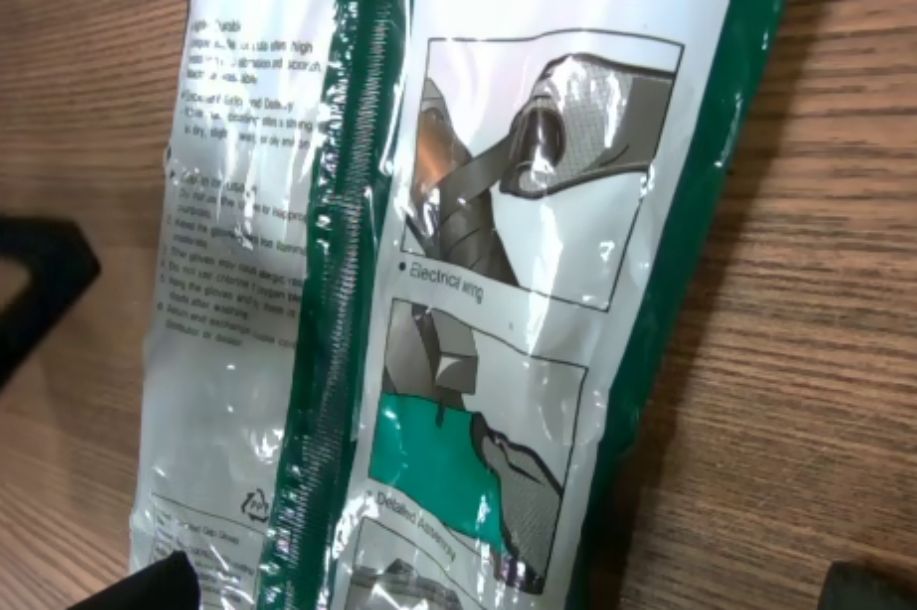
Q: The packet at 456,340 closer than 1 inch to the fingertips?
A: Nope
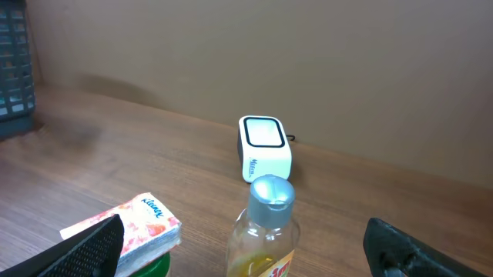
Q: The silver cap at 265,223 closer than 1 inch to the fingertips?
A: Nope
